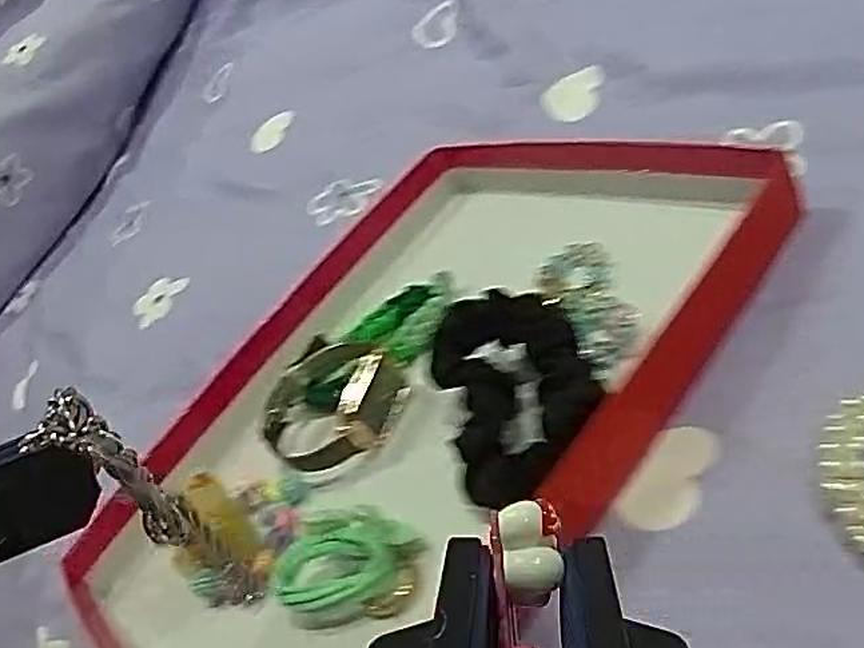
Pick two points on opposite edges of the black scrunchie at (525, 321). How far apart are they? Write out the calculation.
Real size ≈ 4.4 cm
Edge pixels: (466, 408), (590, 371)
Apparent size = sqrt((590 - 466)^2 + (408 - 371)^2) = 129 px
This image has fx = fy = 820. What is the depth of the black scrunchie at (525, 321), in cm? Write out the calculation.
Depth = focal length * real size / apparent size = 820 * 4.4 / 129 = 28.0 cm
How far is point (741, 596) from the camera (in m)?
0.20
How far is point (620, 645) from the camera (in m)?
0.10
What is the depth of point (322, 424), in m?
0.35
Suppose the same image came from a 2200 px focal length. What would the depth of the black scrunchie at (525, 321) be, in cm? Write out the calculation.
Depth = focal length * real size / apparent size = 2200 * 4.4 / 129 = 75.0 cm
